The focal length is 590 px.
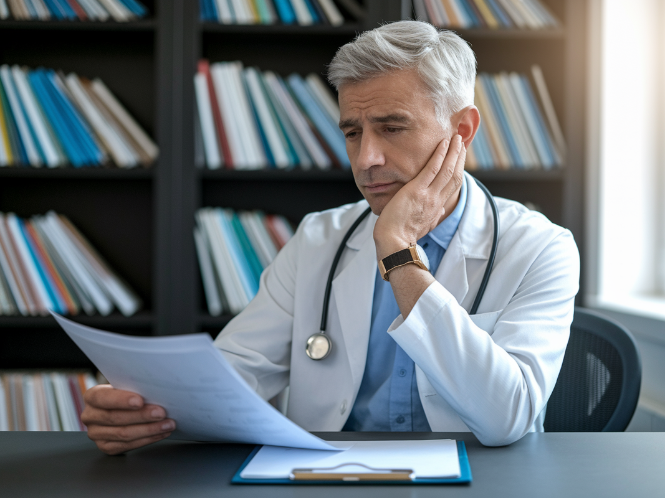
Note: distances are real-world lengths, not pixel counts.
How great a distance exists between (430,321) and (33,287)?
168 cm

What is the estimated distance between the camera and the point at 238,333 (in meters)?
1.27

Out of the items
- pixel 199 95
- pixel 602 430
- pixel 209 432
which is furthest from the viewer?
pixel 199 95

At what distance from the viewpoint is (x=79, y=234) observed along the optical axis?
7.03ft

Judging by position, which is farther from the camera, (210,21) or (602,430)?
(210,21)

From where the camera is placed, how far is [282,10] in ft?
6.79

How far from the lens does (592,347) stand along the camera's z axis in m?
1.22

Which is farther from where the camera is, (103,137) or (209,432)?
(103,137)

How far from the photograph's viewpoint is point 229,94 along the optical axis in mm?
2066

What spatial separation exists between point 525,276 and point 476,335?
11.4 inches

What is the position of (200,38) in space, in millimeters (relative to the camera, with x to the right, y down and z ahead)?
(-457, -731, 2075)

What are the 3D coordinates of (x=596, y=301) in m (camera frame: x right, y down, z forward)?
(0.90, 0.18, 2.01)

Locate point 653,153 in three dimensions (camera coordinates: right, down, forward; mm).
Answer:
(1140, -340, 2081)

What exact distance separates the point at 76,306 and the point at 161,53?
927 mm

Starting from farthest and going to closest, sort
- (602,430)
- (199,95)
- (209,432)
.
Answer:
(199,95) → (602,430) → (209,432)

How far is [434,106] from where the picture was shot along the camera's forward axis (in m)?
1.18

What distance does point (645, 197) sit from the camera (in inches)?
81.9

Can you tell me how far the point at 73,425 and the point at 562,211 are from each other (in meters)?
1.88

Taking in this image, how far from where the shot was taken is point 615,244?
2.07 meters

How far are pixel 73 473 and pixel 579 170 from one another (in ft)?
6.12

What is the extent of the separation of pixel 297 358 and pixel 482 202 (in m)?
0.53

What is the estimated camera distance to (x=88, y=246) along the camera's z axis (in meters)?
2.15

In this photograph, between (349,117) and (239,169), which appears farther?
(239,169)
